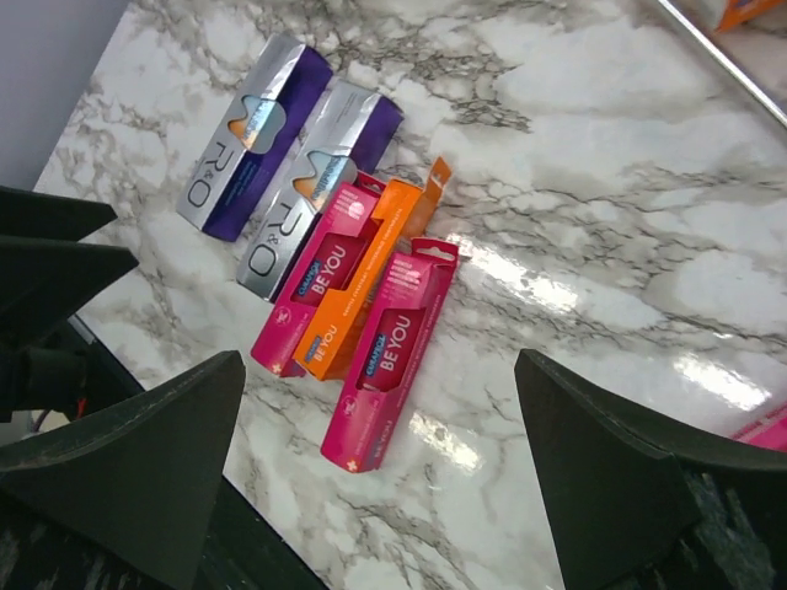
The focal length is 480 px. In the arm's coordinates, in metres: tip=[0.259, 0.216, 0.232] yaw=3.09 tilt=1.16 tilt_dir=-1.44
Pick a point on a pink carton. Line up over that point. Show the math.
Pink carton: pixel (416, 279)
Going straight down, the gripper lands at: (507, 393)
Offset right in the image ≈ -0.050 m
Offset up in the image ≈ 0.079 m
Image right, in the arm's axes = (cos(yaw), sin(yaw)) = (cos(3.09), sin(3.09)) = (-0.999, 0.052)
Image up, in the arm's axes = (-sin(yaw), cos(yaw)) = (-0.052, -0.999)
Move = offset right × image right + offset up × image up = -0.050 × (-0.999, 0.052) + 0.079 × (-0.052, -0.999) = (0.046, -0.082) m
Target = tip + move = (0.259, 0.216) + (0.046, -0.082) = (0.305, 0.134) m
Length of the move = √(0.046² + (-0.082)²) = 0.094 m
Already lined up (within 0.02 m)? 0.094 ≥ 0.02, so no
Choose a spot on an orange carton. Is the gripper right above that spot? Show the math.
Orange carton: pixel (406, 208)
Going straight down, the gripper lands at: (507, 393)
Offset right in the image ≈ -0.054 m
Offset up in the image ≈ 0.130 m
Image right, in the arm's axes = (cos(yaw), sin(yaw)) = (cos(3.09), sin(3.09)) = (-0.999, 0.052)
Image up, in the arm's axes = (-sin(yaw), cos(yaw)) = (-0.052, -0.999)
Move = offset right × image right + offset up × image up = -0.054 × (-0.999, 0.052) + 0.130 × (-0.052, -0.999) = (0.047, -0.133) m
Target = tip + move = (0.259, 0.216) + (0.047, -0.133) = (0.306, 0.083) m
Length of the move = √(0.047² + (-0.133)²) = 0.141 m
Lined up (within 0.02 m)? 0.141 ≥ 0.02, so no
